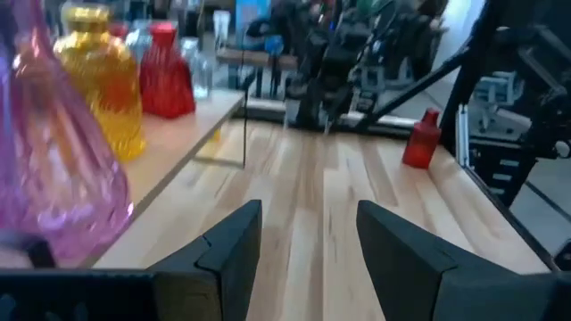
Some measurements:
For the fingers to line up with the red vase at (167, 96), the hand should shift 0.16 m left.
Seen from the wrist camera, the tall pink vase at (66, 204) is offset from the fingertips by 0.13 m left.
Depth-wise, along the approach, the tall pink vase at (66, 204) lies in front of the fingers by 0.04 m.
The fingertips would come level with the red vase at (167, 96) after a forward move of 0.27 m.
